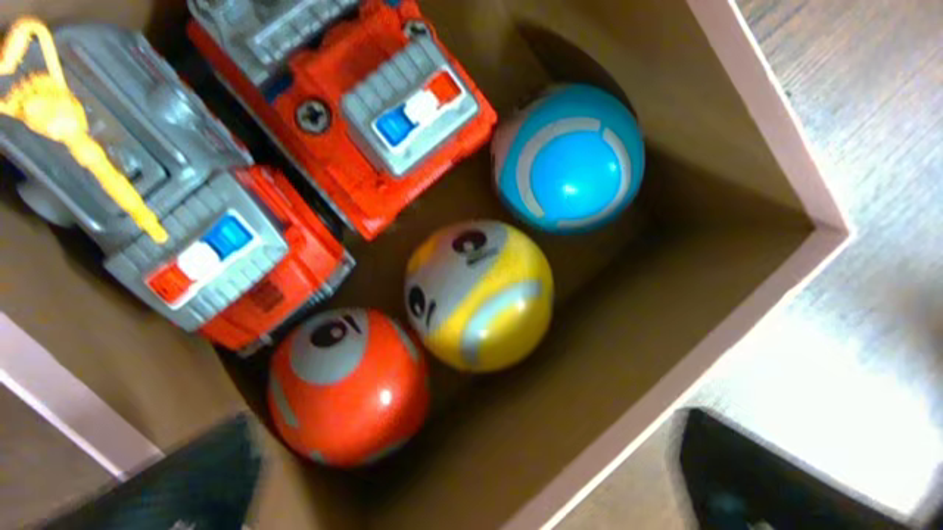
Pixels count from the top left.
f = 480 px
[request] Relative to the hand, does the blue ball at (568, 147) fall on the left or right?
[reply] right
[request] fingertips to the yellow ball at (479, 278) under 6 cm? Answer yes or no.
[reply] No.
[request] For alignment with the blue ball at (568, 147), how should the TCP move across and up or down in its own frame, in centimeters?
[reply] 3.3 to the right / 3.6 up
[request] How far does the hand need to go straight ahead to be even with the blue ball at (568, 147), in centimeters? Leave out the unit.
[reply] 9.6
